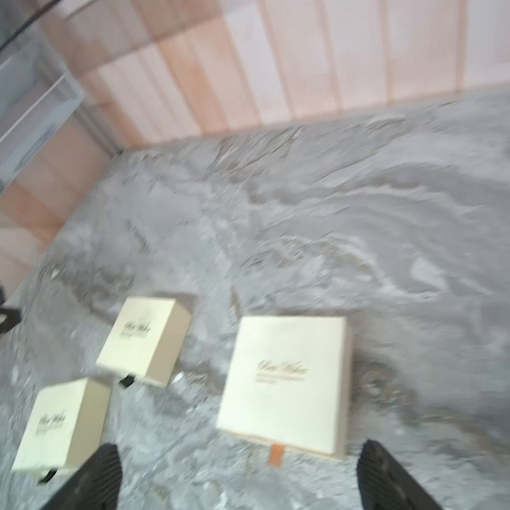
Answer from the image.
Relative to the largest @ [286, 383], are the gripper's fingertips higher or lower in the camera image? lower
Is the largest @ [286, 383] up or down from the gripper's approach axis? down
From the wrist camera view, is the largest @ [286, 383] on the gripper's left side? no
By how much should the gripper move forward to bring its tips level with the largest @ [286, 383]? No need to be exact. 12 centimetres
